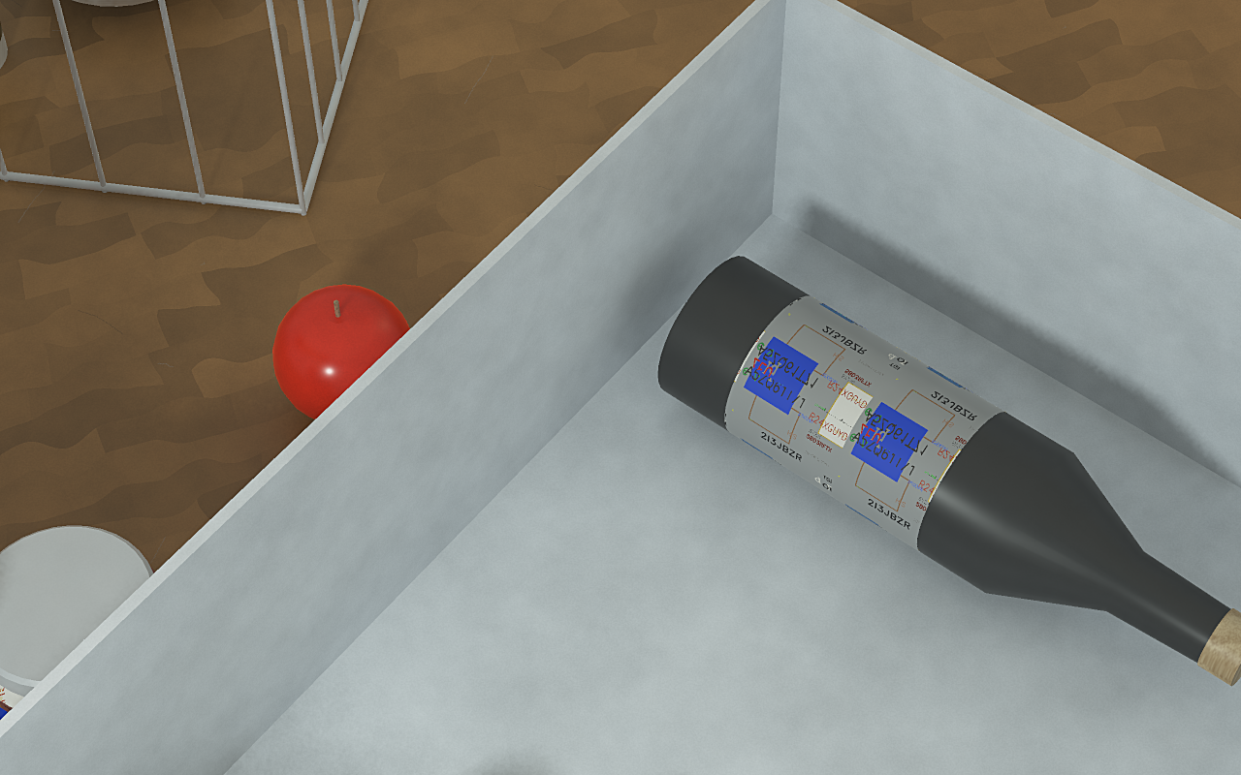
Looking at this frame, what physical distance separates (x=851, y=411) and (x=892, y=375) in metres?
0.026

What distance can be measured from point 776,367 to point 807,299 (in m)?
0.044

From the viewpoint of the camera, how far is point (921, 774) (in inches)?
44.94

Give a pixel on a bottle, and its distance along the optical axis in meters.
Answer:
(925, 459), 1.157 meters

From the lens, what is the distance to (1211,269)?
44.85 inches

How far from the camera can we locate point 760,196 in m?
1.308

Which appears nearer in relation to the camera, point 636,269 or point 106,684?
point 106,684

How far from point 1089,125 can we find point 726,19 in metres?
0.208

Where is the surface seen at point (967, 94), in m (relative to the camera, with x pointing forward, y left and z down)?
(1.168, -0.158, -0.134)

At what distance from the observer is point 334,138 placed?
4.494ft

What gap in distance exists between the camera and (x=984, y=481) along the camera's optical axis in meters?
1.146

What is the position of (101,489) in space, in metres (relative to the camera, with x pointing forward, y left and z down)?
(1.237, 0.251, 0.049)

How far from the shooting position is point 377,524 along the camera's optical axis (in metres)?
1.139

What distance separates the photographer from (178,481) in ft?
4.067

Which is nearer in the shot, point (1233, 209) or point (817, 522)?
point (817, 522)

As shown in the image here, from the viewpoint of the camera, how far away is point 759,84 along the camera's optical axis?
4.046 ft

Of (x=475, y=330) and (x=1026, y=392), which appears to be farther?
(x=1026, y=392)

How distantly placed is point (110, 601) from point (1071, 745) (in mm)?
429
